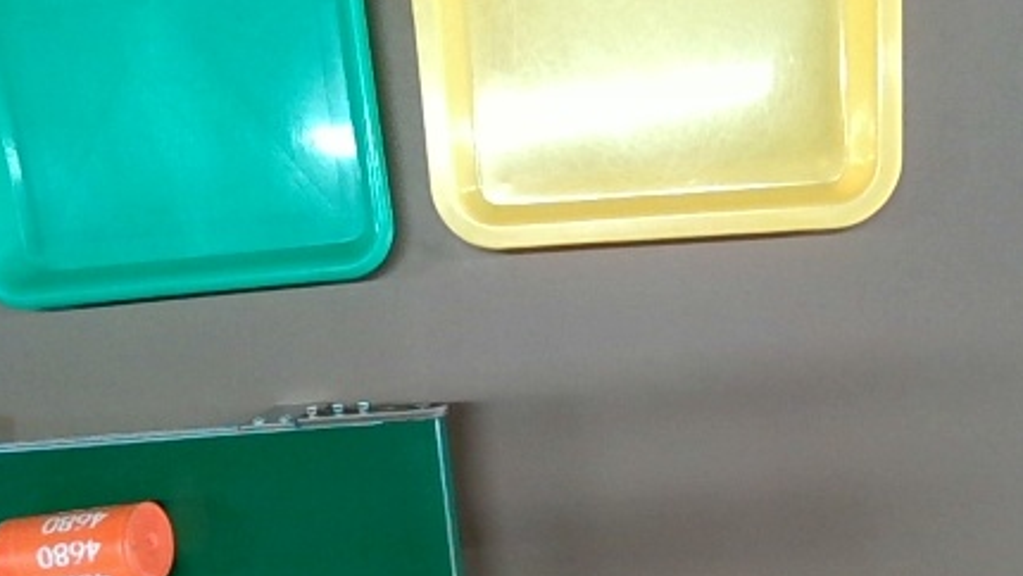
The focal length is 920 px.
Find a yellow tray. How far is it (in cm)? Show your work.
Position in the image: (662, 22)
Opposite edges: (419, 45), (900, 45)
Apparent size = 900 − 419 = 481 px
Actual size ≈ 26.6 cm
Distance from the camera = focal length × actual size ÷ apparent size = 920 × 26.6 ÷ 481 = 50.9 cm
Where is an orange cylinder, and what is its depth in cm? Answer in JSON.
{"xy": [113, 546], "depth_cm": 49.5}
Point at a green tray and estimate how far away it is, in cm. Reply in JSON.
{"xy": [139, 10], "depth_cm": 53.1}
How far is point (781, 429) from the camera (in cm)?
57.1
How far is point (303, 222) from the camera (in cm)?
55.2
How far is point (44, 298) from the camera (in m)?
0.54
